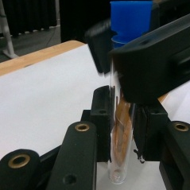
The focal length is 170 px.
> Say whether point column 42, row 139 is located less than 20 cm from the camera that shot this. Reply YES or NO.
NO
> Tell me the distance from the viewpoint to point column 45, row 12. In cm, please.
239 cm
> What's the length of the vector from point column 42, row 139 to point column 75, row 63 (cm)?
27 cm
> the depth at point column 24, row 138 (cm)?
28 cm
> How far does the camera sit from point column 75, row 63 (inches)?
19 in
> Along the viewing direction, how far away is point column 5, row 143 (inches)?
11 in
